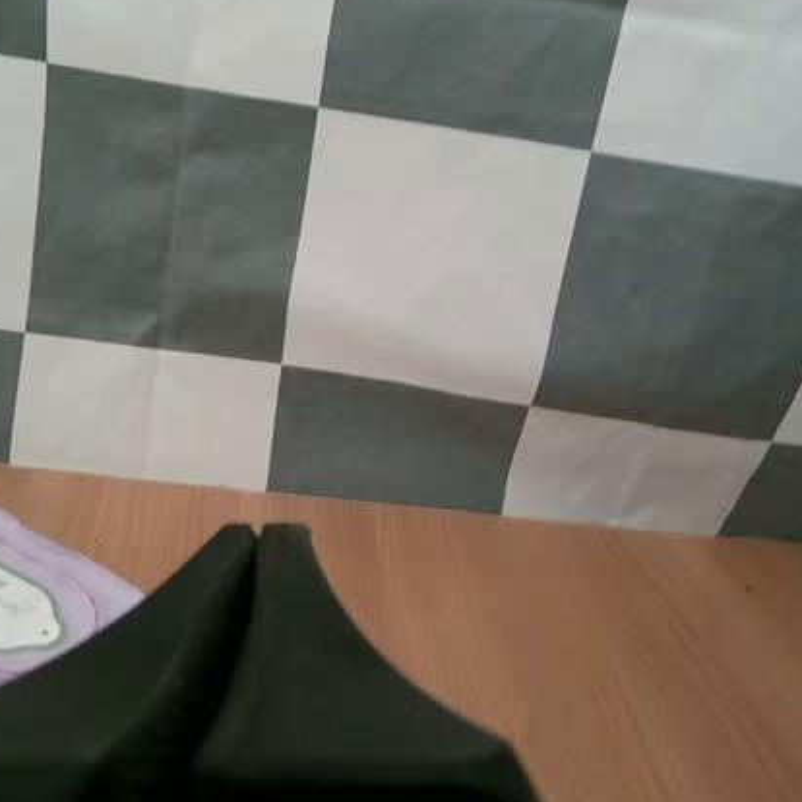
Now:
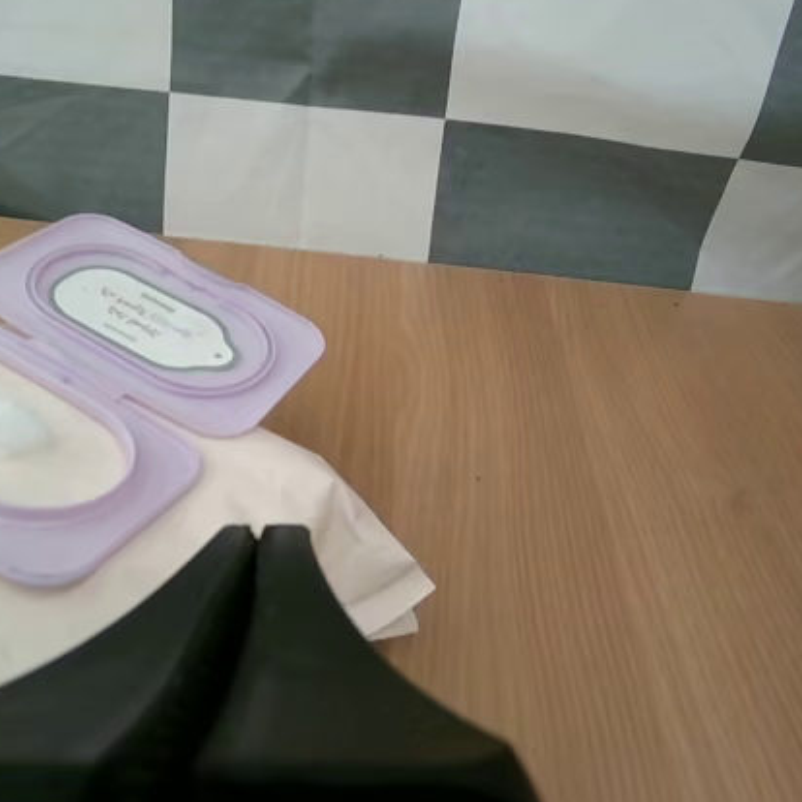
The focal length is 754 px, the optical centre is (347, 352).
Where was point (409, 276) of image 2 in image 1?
[248, 504]
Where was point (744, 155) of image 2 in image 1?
[535, 404]
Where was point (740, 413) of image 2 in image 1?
[538, 641]
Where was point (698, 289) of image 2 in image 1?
[508, 514]
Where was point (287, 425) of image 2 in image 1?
hidden
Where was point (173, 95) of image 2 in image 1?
[28, 335]
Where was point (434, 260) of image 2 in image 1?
[272, 489]
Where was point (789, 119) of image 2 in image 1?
[565, 376]
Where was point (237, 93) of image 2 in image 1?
[90, 336]
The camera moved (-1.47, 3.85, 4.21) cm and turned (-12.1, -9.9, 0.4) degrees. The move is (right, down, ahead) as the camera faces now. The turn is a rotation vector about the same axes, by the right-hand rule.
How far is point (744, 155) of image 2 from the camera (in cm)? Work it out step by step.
Match in image 1: (535, 404)
Lens distortion: small
Without the rotation = (535, 404) rotated by (12.1, 9.9, -0.4) degrees = (684, 240)
Parallax in y = 240 − 155 = 85 px
Pixels from centre = 240 − 352 = -112 px
Depth = (focal length × move down − pixels from centre × move ahead) ÷ parallax = (754 × 3.85 − (-112) × 4.21) ÷ 85 = (2902.9 − (-471.52)) ÷ 85 = 3374.42 ÷ 85 = 39.7 cm
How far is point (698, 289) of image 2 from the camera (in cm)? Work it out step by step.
Match in image 1: (508, 514)
Lens distortion: small
Without the rotation = (508, 514) rotated by (12.1, 9.9, -0.4) degrees = (646, 355)
Parallax in y = 355 − 289 = 66 px
Pixels from centre = 355 − 352 = 3 px
Depth = (focal length × move down − pixels from centre × move ahead) ÷ parallax = (754 × 3.85 − 3 × 4.21) ÷ 66 = (2902.9 − 12.63) ÷ 66 = 2890.27 ÷ 66 = 43.8 cm
